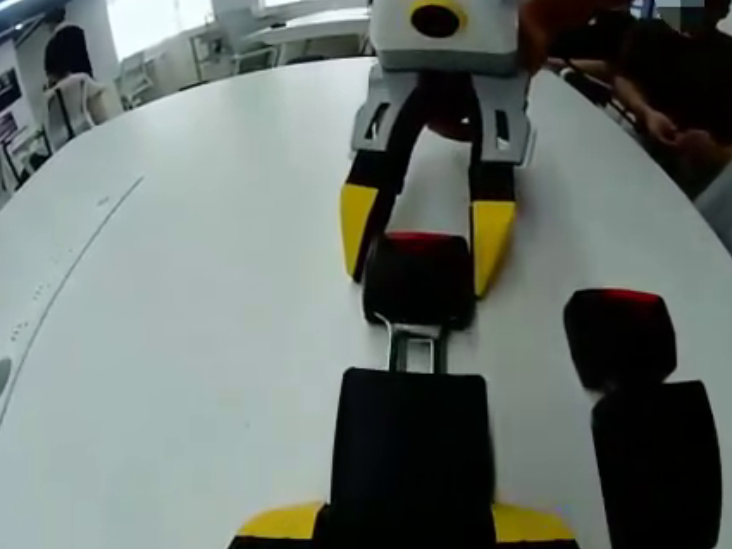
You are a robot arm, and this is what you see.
The distance between the camera and point (x=505, y=367) comes out to 5.9 inches.
The camera is separated from point (x=193, y=264) by 8.7 inches.
In the comparison between point (x=133, y=128) and point (x=210, y=310), the closer to the camera is point (x=210, y=310).
The z-distance from the camera to point (x=603, y=178) is 10.5 inches.
The distance separating point (x=216, y=327) and point (x=326, y=169) is roughly 6.3 inches.
The picture puts point (x=326, y=169) at a depth of 11.3 inches.
